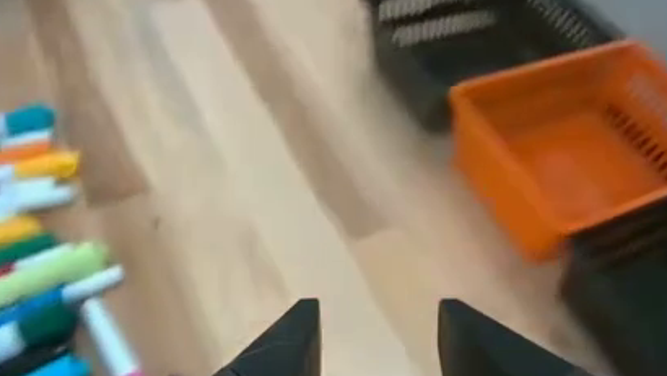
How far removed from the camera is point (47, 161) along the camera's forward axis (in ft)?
1.073

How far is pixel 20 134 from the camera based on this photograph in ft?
1.126

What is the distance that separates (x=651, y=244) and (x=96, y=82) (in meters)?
0.387

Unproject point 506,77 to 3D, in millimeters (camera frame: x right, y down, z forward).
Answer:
(107, -68, 332)

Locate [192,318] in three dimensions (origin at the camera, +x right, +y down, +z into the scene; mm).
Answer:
(-76, 70, 280)

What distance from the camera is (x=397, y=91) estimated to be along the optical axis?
1.290 ft

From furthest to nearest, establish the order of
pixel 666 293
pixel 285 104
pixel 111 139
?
pixel 285 104 > pixel 111 139 > pixel 666 293

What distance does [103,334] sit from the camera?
0.859ft

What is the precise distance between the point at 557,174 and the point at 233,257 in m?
0.221

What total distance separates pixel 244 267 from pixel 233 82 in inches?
6.14

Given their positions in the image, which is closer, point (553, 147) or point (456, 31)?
point (553, 147)

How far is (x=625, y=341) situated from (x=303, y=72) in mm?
278

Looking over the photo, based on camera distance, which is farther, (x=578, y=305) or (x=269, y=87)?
(x=269, y=87)

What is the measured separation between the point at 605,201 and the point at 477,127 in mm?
112

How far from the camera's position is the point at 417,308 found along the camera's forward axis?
11.57 inches

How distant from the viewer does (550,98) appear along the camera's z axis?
1.214 ft

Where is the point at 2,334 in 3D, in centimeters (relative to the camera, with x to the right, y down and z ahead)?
(-16.2, 7.1, 25.0)

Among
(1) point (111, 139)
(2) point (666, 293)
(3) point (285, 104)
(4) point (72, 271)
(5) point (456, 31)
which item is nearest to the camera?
(4) point (72, 271)

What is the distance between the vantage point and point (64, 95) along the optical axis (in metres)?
0.372

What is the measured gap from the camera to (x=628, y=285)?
31.0 cm

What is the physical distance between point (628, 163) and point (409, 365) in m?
0.221

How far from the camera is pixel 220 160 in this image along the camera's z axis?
34.8 cm

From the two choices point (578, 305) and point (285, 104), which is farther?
point (285, 104)
